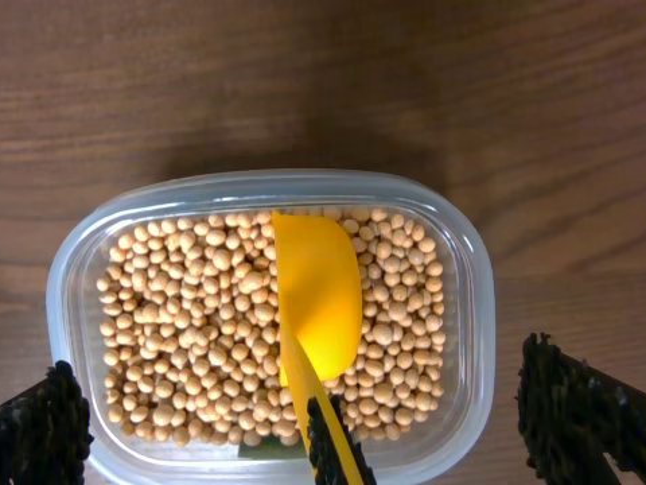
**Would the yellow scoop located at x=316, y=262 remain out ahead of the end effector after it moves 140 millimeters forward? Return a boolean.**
false

